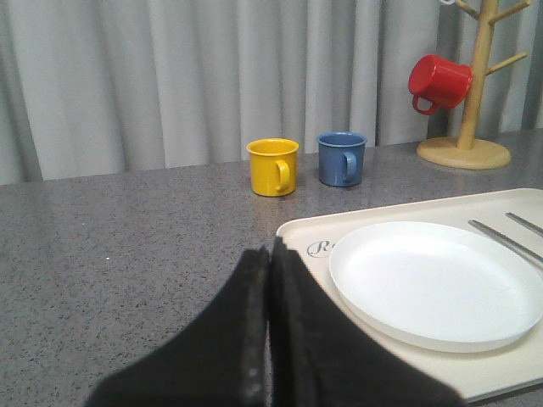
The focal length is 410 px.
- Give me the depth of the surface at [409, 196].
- approx. 23.7 in
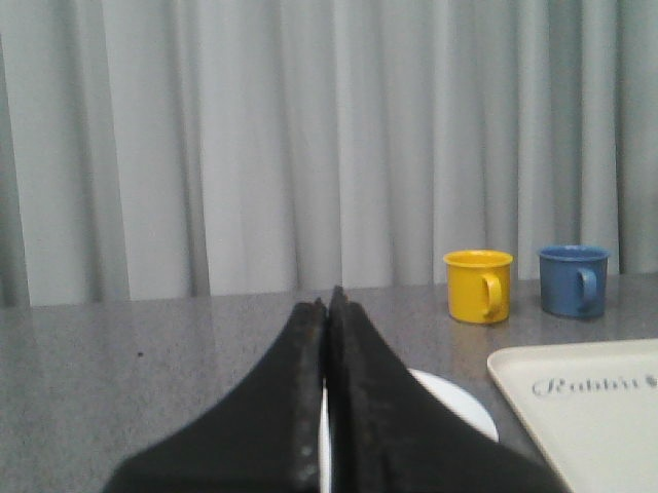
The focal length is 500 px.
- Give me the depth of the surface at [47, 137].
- approx. 28.5 in
